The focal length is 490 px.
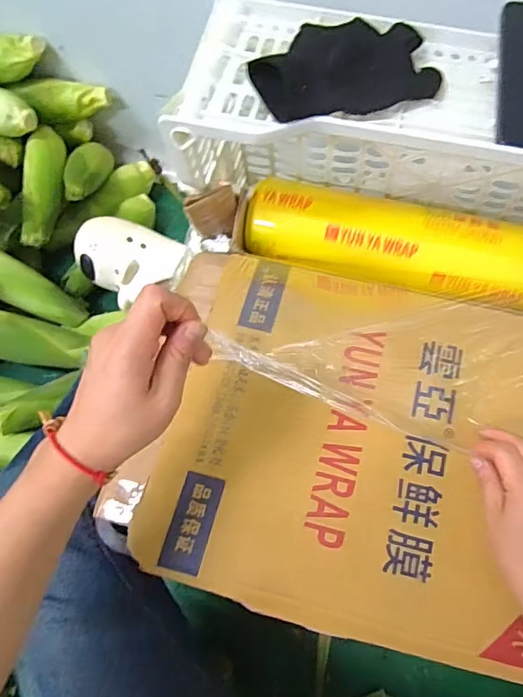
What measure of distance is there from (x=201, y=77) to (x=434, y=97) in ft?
0.679

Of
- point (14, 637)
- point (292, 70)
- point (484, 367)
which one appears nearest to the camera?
point (14, 637)

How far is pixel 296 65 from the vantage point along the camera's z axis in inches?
16.20

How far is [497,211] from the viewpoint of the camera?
1.924 ft

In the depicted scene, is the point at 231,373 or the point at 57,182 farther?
the point at 57,182

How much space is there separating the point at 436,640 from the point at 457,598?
0.123 feet

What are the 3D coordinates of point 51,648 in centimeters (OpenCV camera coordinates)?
(-17.8, 25.9, 43.0)

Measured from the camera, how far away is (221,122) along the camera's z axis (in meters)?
0.422

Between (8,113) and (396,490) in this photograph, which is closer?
(396,490)

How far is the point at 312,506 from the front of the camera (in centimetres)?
43.5

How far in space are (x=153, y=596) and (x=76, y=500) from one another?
0.209m

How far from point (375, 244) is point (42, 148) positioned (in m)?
0.596

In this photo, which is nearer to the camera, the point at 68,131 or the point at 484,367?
the point at 484,367

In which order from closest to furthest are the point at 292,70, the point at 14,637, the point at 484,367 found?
the point at 14,637, the point at 292,70, the point at 484,367

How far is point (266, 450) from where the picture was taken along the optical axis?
1.496ft

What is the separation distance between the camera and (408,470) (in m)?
0.437

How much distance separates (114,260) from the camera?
0.761 meters

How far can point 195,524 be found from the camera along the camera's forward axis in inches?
17.02

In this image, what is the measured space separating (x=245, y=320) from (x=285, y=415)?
109 mm

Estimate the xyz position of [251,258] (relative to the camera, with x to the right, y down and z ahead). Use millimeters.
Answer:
(-8, -98, 539)

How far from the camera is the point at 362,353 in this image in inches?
19.00

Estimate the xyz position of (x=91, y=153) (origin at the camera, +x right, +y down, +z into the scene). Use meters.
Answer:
(-0.282, -0.329, 0.859)

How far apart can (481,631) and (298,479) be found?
0.195 metres
